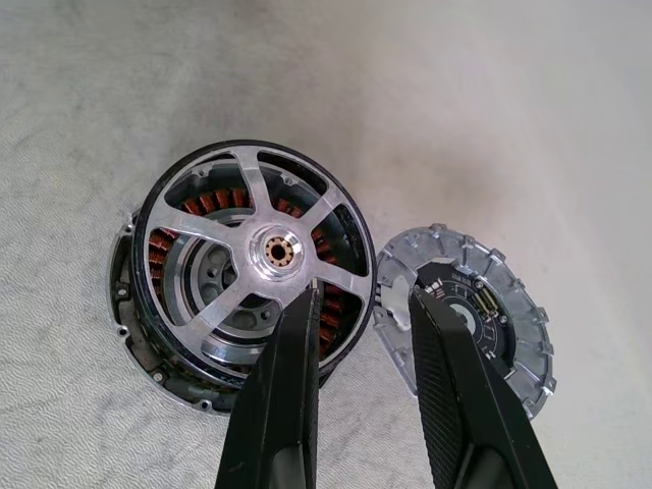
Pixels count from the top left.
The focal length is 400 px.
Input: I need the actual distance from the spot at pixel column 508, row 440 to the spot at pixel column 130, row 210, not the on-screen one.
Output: 14.2 centimeters
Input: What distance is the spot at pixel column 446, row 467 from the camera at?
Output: 6.8 centimeters
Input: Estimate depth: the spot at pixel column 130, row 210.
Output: 15.1 centimeters
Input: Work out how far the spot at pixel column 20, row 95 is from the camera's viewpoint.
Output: 15.0 centimeters
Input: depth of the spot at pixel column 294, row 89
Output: 20.8 centimeters
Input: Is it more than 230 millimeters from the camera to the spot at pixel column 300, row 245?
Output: Nope
